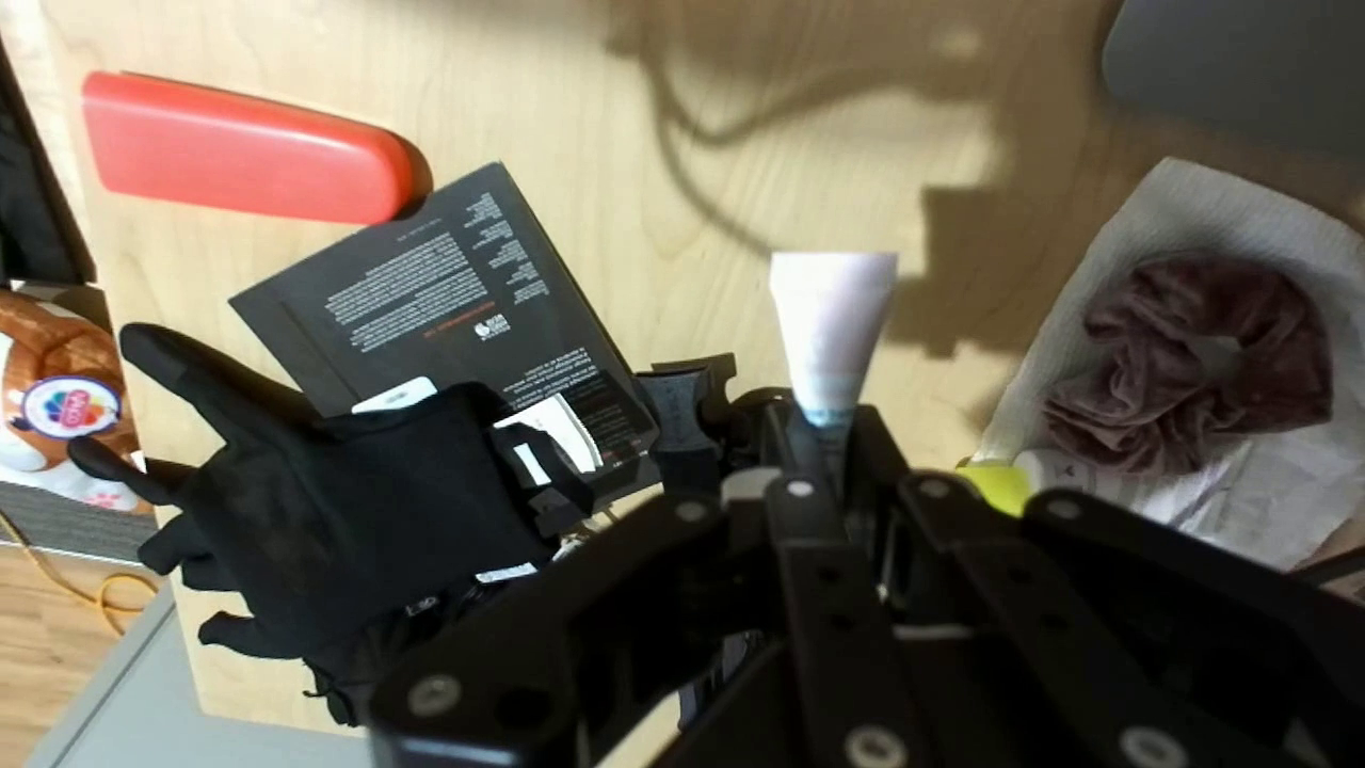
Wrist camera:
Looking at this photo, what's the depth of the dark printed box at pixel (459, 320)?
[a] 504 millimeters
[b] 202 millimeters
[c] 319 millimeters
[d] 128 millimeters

[c]

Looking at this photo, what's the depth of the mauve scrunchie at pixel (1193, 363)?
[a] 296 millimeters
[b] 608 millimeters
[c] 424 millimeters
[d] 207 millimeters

[a]

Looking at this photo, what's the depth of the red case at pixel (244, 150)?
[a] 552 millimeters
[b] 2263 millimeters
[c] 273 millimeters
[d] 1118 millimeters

[c]

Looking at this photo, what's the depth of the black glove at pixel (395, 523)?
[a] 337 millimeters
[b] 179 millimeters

[a]

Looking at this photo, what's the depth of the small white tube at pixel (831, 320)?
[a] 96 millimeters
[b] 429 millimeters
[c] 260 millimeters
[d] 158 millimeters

[d]

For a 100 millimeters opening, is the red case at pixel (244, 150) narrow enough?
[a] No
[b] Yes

[b]

